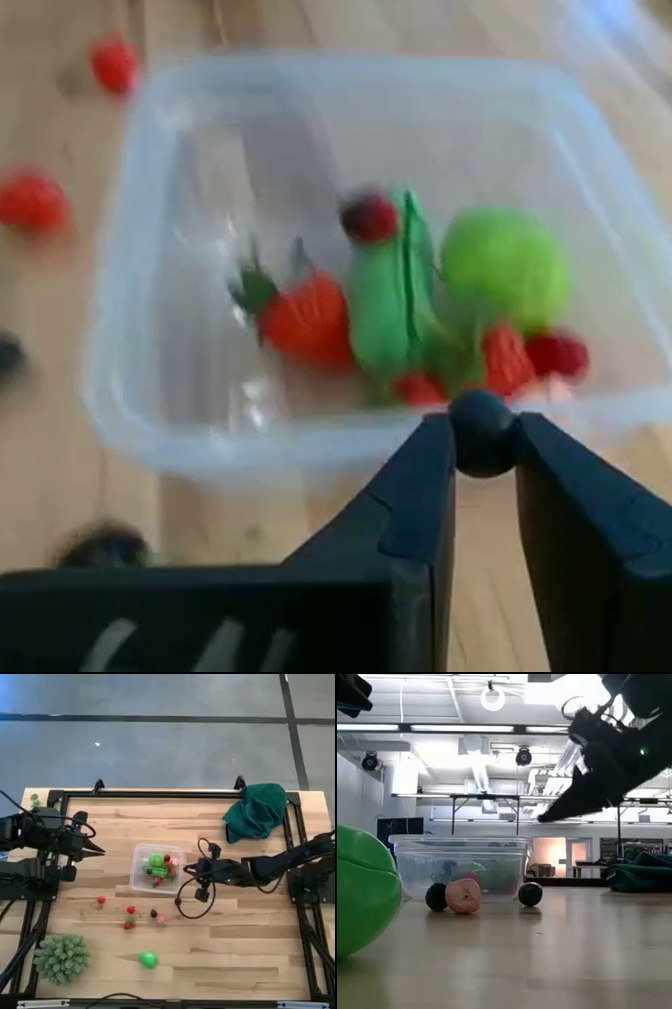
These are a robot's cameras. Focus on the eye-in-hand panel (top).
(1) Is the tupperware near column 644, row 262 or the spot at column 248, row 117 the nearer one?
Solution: tupperware near column 644, row 262
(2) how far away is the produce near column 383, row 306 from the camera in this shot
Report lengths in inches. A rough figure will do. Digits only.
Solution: 8
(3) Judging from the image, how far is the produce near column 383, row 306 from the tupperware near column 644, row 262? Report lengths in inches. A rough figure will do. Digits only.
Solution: 3
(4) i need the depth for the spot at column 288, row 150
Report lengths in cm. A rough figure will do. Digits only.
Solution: 26
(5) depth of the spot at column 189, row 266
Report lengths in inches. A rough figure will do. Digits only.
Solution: 9
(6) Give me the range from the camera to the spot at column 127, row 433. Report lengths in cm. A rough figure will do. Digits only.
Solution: 14
